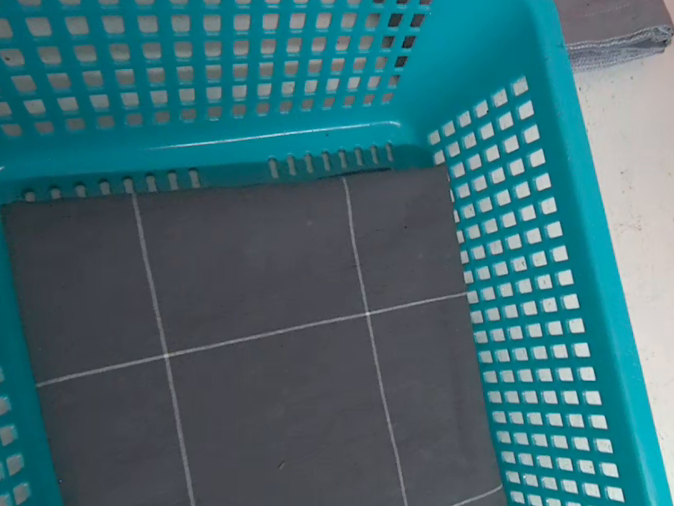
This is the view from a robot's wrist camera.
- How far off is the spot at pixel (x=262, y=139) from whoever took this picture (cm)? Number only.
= 29.9
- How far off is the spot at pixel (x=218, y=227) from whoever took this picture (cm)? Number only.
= 27.4
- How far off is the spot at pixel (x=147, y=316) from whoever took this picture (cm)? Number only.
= 26.3
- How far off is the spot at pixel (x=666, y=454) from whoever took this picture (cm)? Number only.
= 33.7
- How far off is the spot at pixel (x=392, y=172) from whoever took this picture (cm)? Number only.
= 29.7
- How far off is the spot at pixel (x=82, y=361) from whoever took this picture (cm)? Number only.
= 25.6
